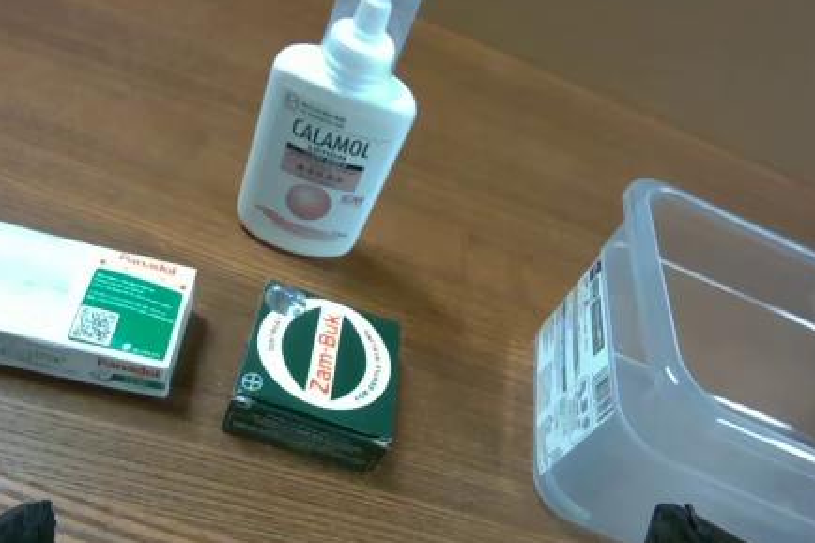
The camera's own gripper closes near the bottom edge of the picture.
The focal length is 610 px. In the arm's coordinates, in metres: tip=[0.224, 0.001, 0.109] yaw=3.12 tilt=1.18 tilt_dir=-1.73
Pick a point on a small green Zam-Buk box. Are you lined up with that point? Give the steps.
Small green Zam-Buk box: at (318, 380)
Where the gripper would land if lowered vertically: below the picture
Offset right in the picture ≈ 0.019 m
Offset up in the picture ≈ 0.097 m
Picture right, in the arm's axes = (cos(yaw), sin(yaw)) = (cos(3.12), sin(3.12)) = (-1.000, 0.022)
Picture up, in the arm's axes = (-sin(yaw), cos(yaw)) = (-0.022, -1.000)
Move = offset right × picture right + offset up × picture up = 0.019 × (-1.000, 0.022) + 0.097 × (-0.022, -1.000) = (-0.021, -0.097) m
New position = tip + move = (0.224, 0.001) + (-0.021, -0.097) = (0.203, -0.096) m
Distance to move = √((-0.021)² + (-0.097)²) = 0.099 m
Lined up (within 0.02 m)? 0.099 ≥ 0.02, so no
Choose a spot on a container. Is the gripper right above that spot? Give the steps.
Container: at (738, 363)
Where the gripper would land if lowered vertically: below the picture
Offset right in the picture ≈ 0.250 m
Offset up in the picture ≈ 0.157 m
Picture right, in the arm's axes = (cos(yaw), sin(yaw)) = (cos(3.12), sin(3.12)) = (-1.000, 0.022)
Picture up, in the arm's axes = (-sin(yaw), cos(yaw)) = (-0.022, -1.000)
Move = offset right × picture right + offset up × picture up = 0.250 × (-1.000, 0.022) + 0.157 × (-0.022, -1.000) = (-0.253, -0.151) m
New position = tip + move = (0.224, 0.001) + (-0.253, -0.151) = (-0.029, -0.150) m
Distance to move = √((-0.253)² + (-0.151)²) = 0.295 m
Lined up (within 0.02 m)? 0.295 ≥ 0.02, so no
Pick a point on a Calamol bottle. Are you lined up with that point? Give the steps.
Calamol bottle: at (338, 108)
Where the gripper would land if lowered vertically: below the picture
Offset right in the picture ≈ 0.005 m
Offset up in the picture ≈ 0.185 m
Picture right, in the arm's axes = (cos(yaw), sin(yaw)) = (cos(3.12), sin(3.12)) = (-1.000, 0.022)
Picture up, in the arm's axes = (-sin(yaw), cos(yaw)) = (-0.022, -1.000)
Move = offset right × picture right + offset up × picture up = 0.005 × (-1.000, 0.022) + 0.185 × (-0.022, -1.000) = (-0.009, -0.185) m
New position = tip + move = (0.224, 0.001) + (-0.009, -0.185) = (0.215, -0.184) m
Distance to move = √((-0.009)² + (-0.185)²) = 0.185 m
Lined up (within 0.02 m)? 0.185 ≥ 0.02, so no
